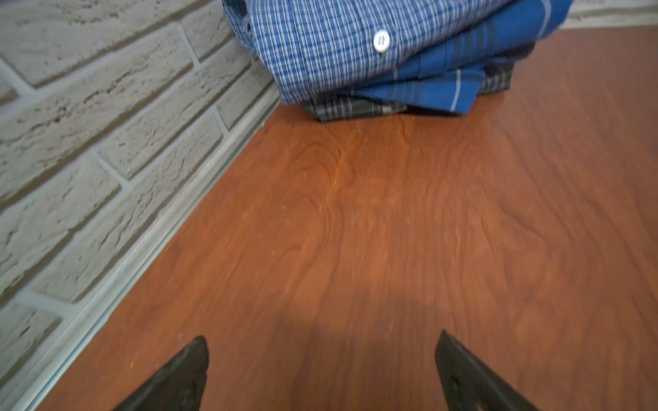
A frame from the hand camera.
What's the left-right separation from the fingertips to the white button?
(A) 5.4 centimetres left
(B) 5.4 centimetres right
B
How far in the gripper's pointing direction does the white button lie beyond the fingertips?
(A) 11.5 centimetres
(B) 7.3 centimetres
(C) 18.1 centimetres
(D) 28.5 centimetres
C
how far away is the cloth at pixel <327, 107> from the camera in this shot
(A) 51.9 centimetres
(B) 100.1 centimetres
(C) 27.0 centimetres
C
lateral/vertical alignment correction for the cloth at pixel <327, 107>
(A) 0.8 centimetres right / 6.9 centimetres up
(B) 0.8 centimetres right / 6.9 centimetres down
A
Based on the wrist camera, what up or down move of the end effector aligns it with the white button?
(A) 12.5 centimetres down
(B) 12.5 centimetres up
B
